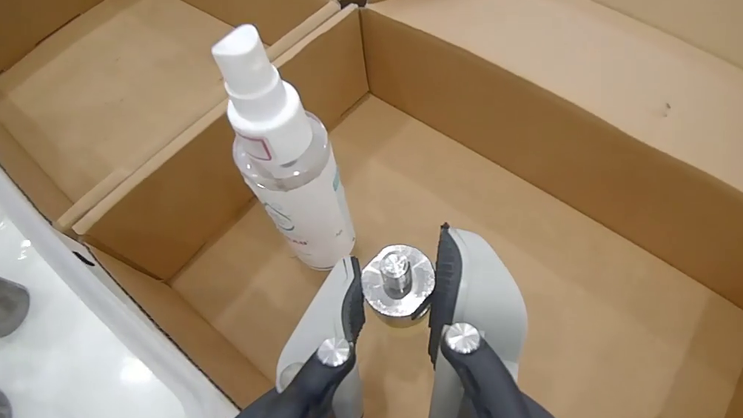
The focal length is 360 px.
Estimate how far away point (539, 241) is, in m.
0.224
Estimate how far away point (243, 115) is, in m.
0.118
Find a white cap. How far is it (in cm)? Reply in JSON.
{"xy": [266, 110], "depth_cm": 11.8}
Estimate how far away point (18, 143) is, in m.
0.268
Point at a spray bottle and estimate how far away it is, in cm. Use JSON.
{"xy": [283, 154], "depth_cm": 12.9}
